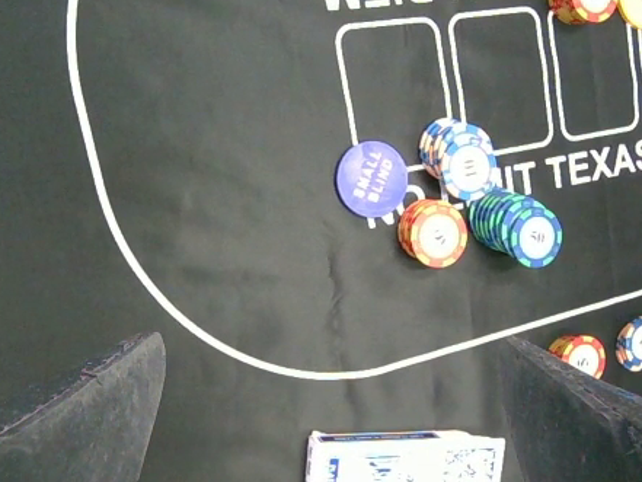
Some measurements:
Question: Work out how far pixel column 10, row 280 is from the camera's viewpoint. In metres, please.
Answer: 0.308 metres

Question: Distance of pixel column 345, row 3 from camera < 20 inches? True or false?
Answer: true

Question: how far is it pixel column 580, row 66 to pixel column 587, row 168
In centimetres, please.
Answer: 7.2 centimetres

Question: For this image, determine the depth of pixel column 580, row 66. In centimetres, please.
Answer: 40.7 centimetres

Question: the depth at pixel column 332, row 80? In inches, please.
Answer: 14.0 inches

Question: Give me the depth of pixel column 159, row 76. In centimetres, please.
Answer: 32.6 centimetres

